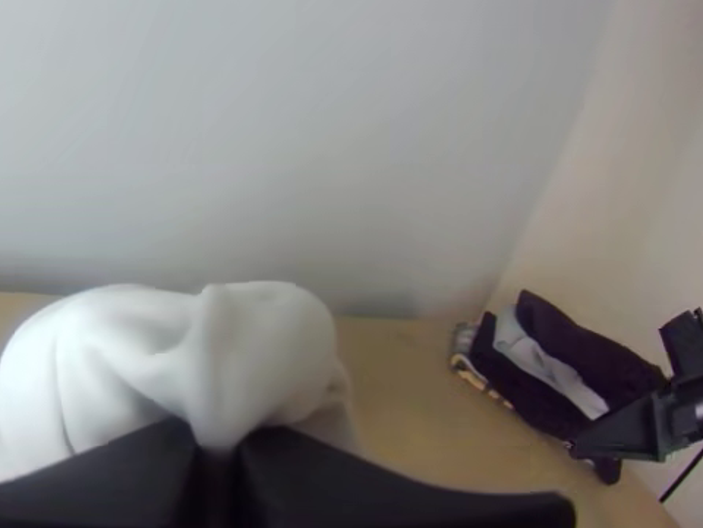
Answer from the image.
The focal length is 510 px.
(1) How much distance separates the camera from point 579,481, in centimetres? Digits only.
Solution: 61.1
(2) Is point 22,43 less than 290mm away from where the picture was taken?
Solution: no
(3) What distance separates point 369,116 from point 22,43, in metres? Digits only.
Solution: 0.515
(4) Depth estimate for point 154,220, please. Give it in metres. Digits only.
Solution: 0.662
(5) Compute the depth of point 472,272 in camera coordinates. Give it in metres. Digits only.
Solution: 1.187
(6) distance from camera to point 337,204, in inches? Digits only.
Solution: 32.7
